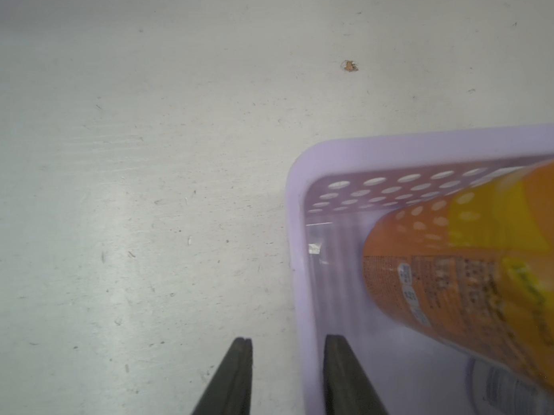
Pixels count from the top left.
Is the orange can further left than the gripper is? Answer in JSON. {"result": false}
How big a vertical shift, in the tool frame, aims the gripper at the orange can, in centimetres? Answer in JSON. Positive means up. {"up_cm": 3.5}
